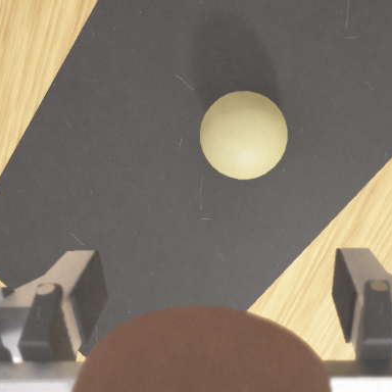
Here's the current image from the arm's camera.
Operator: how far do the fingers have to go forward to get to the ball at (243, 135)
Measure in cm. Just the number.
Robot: 11.6
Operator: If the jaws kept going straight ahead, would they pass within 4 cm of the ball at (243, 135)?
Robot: Yes.
